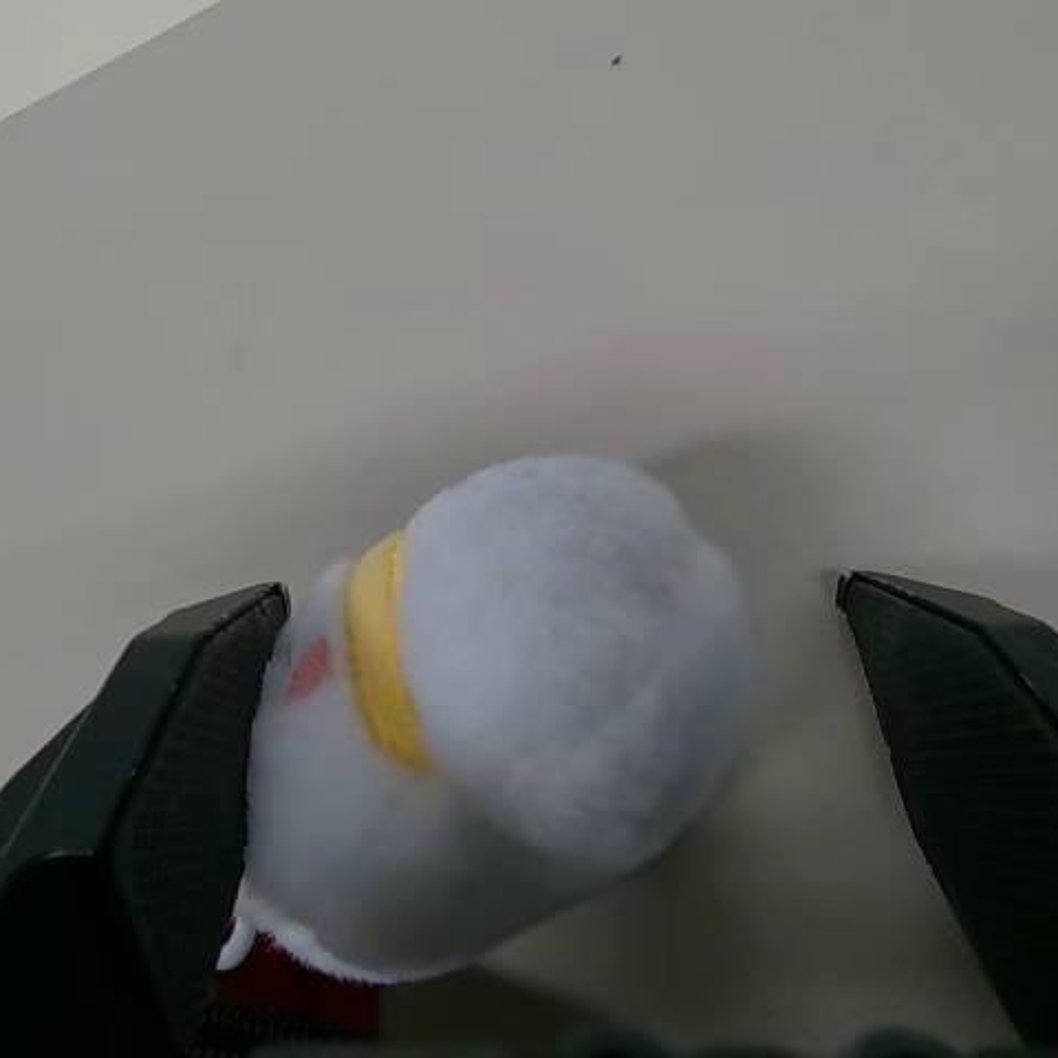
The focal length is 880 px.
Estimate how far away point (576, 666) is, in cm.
7.2
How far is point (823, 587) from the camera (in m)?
0.10
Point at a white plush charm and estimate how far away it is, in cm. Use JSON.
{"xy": [508, 706], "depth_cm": 7.3}
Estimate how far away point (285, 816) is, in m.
0.08
